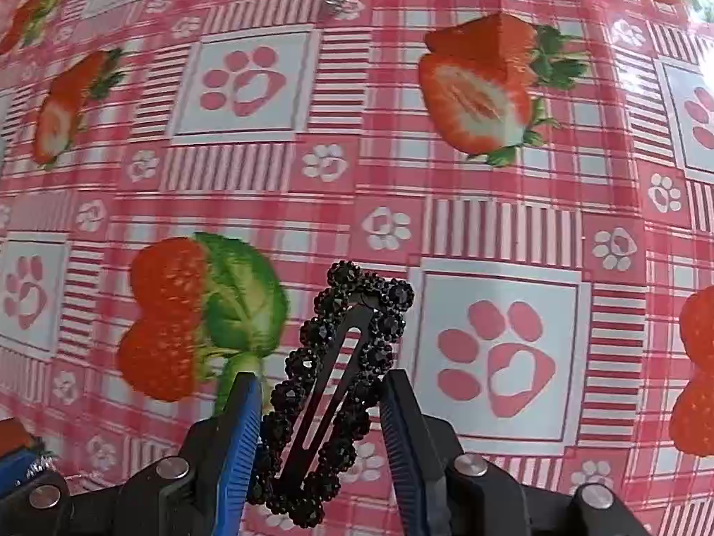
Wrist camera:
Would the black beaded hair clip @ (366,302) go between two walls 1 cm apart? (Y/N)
N.
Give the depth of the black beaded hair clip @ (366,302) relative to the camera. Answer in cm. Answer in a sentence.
The black beaded hair clip @ (366,302) sits 12.9 cm from the camera.
